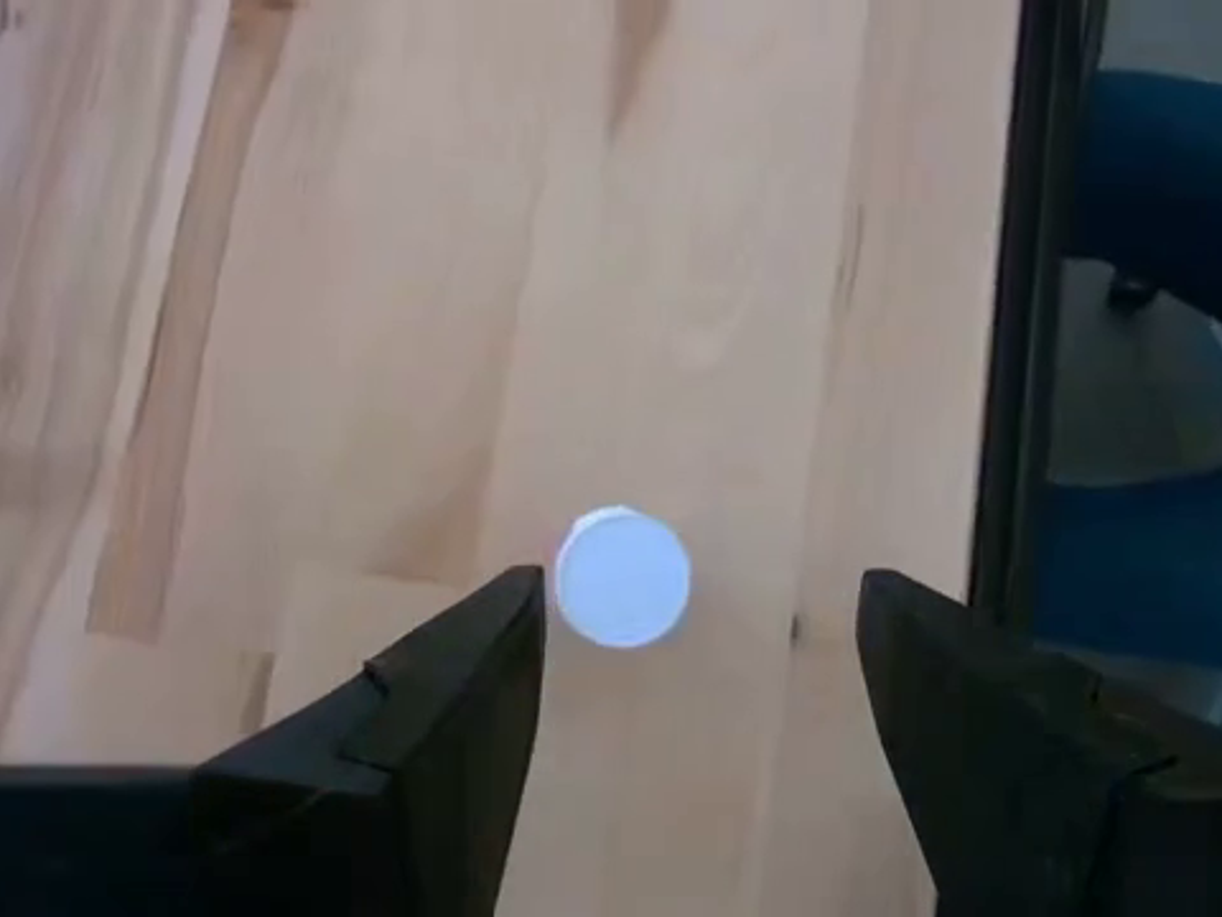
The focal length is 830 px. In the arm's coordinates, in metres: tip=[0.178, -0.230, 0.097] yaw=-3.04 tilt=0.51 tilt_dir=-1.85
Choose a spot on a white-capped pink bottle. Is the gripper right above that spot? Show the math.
White-capped pink bottle: pixel (625, 574)
Spot straight below the gripper: (646, 597)
Offset right in the image ≈ -0.005 m
Offset up in the image ≈ 0.003 m
Image right, in the arm's axes = (cos(yaw), sin(yaw)) = (cos(-3.04), sin(-3.04)) = (-0.995, -0.101)
Image up, in the arm's axes = (-sin(yaw), cos(yaw)) = (0.101, -0.995)
Move = offset right × image right + offset up × image up = -0.005 × (-0.995, -0.101) + 0.003 × (0.101, -0.995) = (0.005, -0.002) m
Goal = tip + move = (0.178, -0.230) + (0.005, -0.002) = (0.183, -0.232) m
Distance to move = √(0.005² + (-0.002)²) = 0.005 m
Lined up (within 0.02 m)? 0.005 < 0.02, so yes
